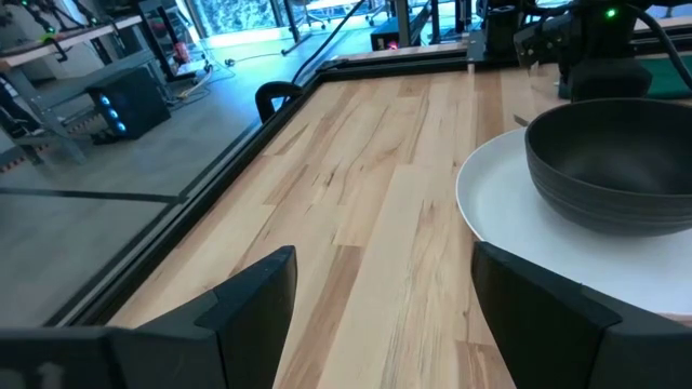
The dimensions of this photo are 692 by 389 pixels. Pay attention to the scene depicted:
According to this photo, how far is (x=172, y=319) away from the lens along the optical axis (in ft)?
0.206

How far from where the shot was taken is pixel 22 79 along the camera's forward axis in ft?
8.278

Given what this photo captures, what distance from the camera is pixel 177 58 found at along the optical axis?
4.070 meters

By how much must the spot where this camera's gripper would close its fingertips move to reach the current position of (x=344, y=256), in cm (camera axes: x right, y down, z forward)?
(-1.5, 3.8, 23.5)

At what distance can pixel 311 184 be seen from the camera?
458 mm

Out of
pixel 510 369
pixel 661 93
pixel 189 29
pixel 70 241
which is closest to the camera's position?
pixel 510 369

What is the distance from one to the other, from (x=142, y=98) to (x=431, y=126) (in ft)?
10.896

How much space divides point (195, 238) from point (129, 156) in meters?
2.911

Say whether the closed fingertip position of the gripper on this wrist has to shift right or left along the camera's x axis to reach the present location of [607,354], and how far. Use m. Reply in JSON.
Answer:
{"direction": "right", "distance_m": 0.032}

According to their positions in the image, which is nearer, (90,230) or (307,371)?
(307,371)

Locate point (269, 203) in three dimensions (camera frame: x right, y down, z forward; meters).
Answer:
(-0.100, 0.007, 0.440)

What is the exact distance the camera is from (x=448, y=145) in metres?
0.470

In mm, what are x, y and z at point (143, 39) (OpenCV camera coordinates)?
(-2047, -1578, 3441)

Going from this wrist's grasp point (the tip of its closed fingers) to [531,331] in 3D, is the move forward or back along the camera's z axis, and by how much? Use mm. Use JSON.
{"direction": "back", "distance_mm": 33}

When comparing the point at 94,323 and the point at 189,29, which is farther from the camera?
the point at 189,29

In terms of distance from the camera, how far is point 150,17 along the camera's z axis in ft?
12.291

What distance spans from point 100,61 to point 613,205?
4.223 meters

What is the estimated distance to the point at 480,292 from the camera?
0.100m

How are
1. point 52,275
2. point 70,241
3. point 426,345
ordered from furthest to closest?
point 70,241
point 52,275
point 426,345

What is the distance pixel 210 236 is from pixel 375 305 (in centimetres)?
22.3

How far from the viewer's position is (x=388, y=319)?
28.1 centimetres

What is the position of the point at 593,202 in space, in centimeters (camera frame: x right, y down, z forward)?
(17.4, 0.3, 24.9)

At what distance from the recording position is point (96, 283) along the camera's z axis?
166.7 centimetres

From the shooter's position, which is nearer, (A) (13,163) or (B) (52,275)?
(B) (52,275)

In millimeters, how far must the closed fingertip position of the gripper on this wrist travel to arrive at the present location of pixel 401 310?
193

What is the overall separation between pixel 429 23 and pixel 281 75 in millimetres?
1640

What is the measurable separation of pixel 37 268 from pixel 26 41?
1.929 m
